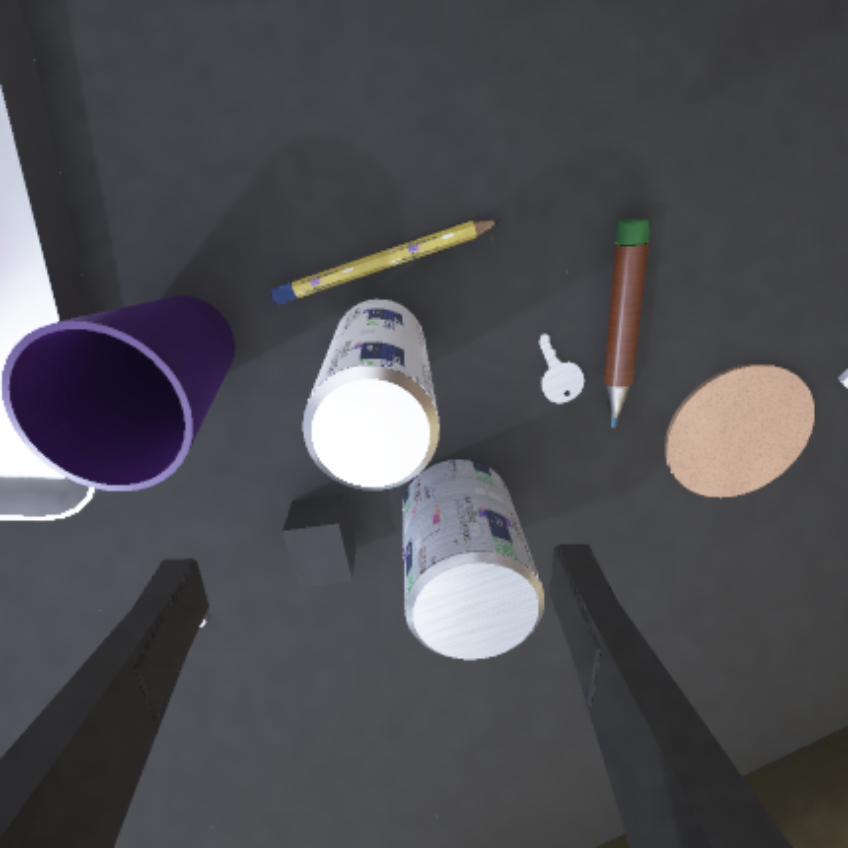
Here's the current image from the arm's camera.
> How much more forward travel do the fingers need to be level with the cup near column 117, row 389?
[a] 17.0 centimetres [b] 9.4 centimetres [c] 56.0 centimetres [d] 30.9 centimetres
a
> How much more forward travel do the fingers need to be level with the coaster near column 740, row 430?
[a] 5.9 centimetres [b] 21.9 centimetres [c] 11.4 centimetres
b
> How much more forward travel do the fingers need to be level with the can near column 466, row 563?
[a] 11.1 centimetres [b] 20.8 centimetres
a
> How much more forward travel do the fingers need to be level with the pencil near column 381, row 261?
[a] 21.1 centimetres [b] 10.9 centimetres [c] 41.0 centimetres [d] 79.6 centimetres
a
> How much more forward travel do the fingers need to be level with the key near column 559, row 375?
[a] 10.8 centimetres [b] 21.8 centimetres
b
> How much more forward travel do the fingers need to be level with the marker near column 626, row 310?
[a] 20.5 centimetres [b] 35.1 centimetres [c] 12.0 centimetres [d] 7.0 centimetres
a
